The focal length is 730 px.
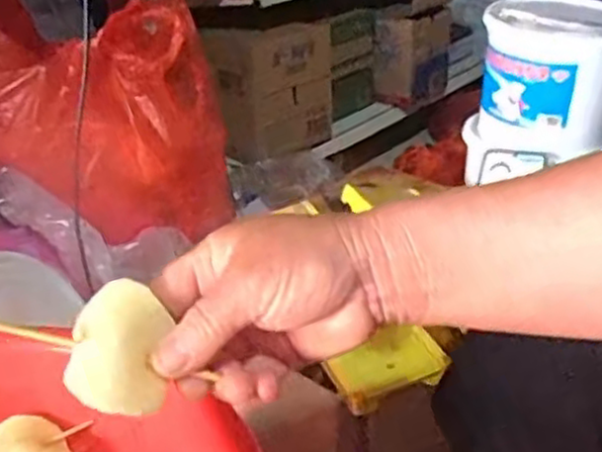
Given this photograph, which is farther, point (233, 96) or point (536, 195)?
point (233, 96)

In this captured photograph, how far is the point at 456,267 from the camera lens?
34.3 centimetres

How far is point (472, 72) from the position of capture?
200.8cm

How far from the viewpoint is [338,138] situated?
1.595 m

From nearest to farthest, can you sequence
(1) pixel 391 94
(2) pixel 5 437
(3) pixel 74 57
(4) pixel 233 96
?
(2) pixel 5 437 → (3) pixel 74 57 → (4) pixel 233 96 → (1) pixel 391 94

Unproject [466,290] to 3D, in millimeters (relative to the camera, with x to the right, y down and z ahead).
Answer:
(77, 30, 344)

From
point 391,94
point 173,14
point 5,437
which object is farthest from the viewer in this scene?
point 391,94

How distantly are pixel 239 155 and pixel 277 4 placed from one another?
29.2 cm

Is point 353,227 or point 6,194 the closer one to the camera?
point 353,227

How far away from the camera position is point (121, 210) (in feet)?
3.197

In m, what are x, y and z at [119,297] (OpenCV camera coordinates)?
(-0.087, 0.034, 0.345)

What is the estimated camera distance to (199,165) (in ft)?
3.429

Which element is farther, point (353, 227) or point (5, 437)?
point (5, 437)

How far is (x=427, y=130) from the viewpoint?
1.879 m

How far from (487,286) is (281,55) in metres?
1.102

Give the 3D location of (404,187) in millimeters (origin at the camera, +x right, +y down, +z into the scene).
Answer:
(136, -51, 963)

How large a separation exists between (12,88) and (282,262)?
0.679 m

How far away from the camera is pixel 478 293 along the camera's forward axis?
345 mm

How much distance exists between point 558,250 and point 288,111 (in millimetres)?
1122

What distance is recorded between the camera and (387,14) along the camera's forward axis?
1.607 metres

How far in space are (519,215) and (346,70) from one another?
1.255 meters

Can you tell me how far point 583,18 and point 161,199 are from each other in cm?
59.9

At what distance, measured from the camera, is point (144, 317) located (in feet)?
1.120
